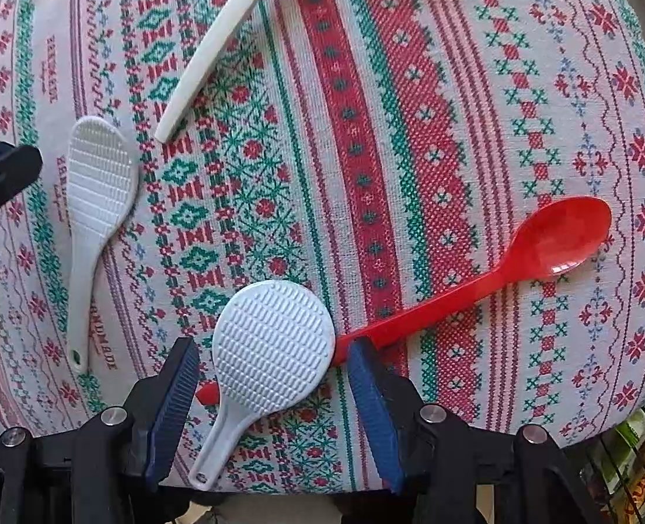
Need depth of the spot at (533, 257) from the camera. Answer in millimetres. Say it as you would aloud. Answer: One hundred fourteen millimetres
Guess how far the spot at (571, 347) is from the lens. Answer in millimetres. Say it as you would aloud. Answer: One hundred twenty-three millimetres
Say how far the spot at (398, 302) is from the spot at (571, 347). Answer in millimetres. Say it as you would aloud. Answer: Eighty-three millimetres
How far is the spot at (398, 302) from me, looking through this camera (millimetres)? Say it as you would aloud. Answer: One hundred thirty millimetres
